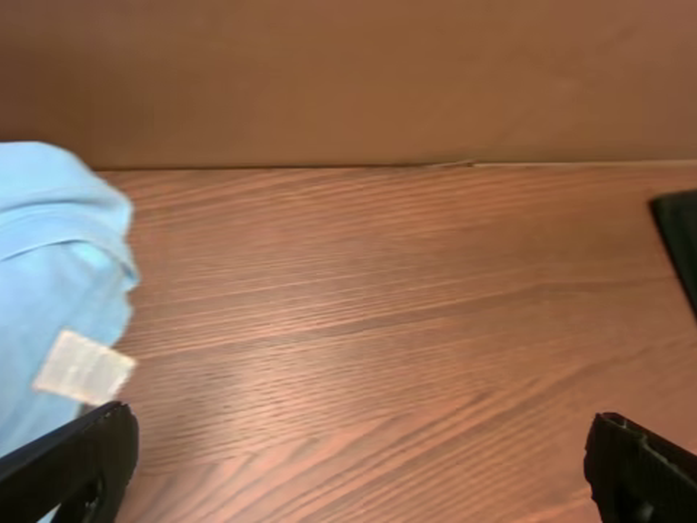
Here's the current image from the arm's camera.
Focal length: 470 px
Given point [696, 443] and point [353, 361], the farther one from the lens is point [696, 443].
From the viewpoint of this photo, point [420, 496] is 41.9 centimeters away.
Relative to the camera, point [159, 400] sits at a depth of 37.0 centimeters.
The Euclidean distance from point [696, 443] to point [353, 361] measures 46.2 centimeters.
